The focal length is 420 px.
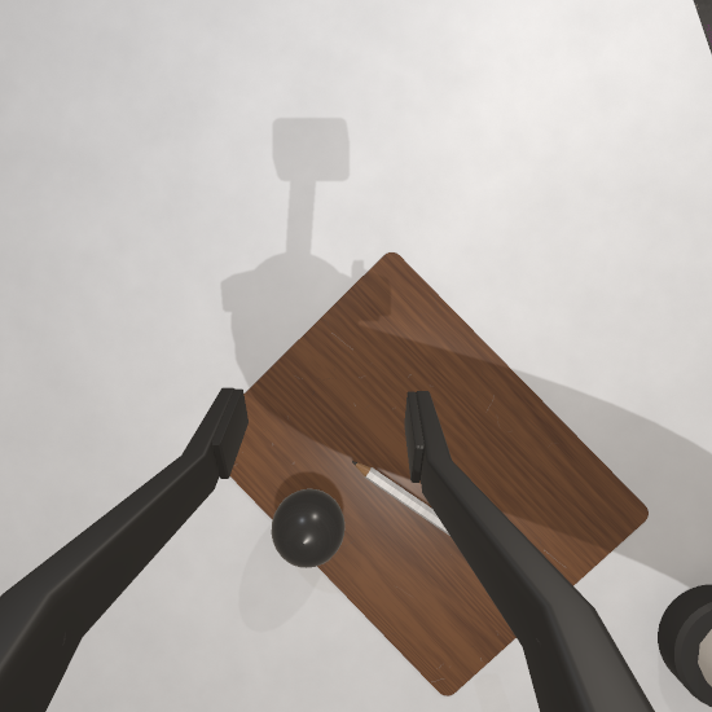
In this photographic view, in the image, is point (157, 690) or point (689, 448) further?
point (157, 690)

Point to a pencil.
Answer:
[400,495]

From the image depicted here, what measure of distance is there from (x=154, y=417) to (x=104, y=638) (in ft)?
0.662

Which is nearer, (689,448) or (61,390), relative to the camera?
(689,448)

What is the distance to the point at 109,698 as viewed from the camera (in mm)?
366

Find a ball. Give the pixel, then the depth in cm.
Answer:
[308, 528], 29.7 cm

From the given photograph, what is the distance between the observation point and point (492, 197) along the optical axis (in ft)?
1.117

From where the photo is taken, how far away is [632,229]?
0.336 m

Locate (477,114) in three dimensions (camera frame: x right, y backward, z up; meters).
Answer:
(0.099, -0.339, 0.197)

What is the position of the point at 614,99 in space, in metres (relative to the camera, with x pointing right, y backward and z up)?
(0.207, -0.334, 0.206)

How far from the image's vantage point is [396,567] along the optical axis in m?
0.349

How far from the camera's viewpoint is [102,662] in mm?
365

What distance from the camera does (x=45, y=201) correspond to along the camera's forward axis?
35.8 centimetres

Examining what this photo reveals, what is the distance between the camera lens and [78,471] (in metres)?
0.362

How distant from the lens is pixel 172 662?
0.363 meters

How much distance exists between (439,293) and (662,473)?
0.234 m

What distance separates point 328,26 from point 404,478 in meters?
0.379

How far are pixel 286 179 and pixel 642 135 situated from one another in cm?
29.0
